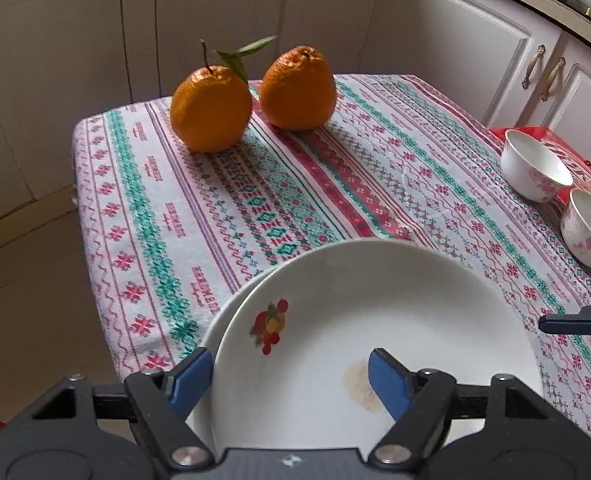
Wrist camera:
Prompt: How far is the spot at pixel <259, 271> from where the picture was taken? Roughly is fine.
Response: About 10 in.

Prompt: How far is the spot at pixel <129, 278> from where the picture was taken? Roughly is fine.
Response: About 9 in.

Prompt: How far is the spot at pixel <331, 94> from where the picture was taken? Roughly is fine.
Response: About 13 in.

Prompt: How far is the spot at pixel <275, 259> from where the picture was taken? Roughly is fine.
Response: About 10 in.

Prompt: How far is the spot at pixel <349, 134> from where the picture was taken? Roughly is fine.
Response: About 15 in.

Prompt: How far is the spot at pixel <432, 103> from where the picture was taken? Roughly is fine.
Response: About 20 in.

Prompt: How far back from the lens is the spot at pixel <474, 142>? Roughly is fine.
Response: About 17 in.

